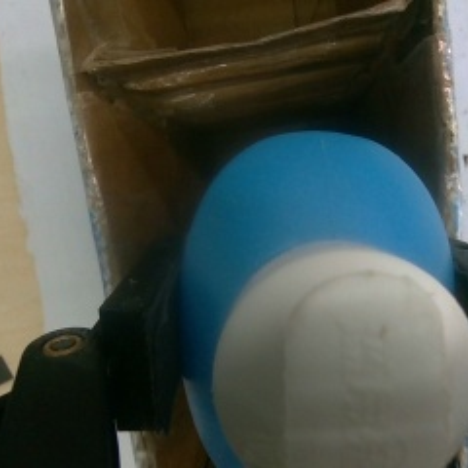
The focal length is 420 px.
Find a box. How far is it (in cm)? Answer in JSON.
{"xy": [199, 75], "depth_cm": 15.1}
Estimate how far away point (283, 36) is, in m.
0.117
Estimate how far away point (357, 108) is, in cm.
21.8
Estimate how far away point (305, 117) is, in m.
0.244
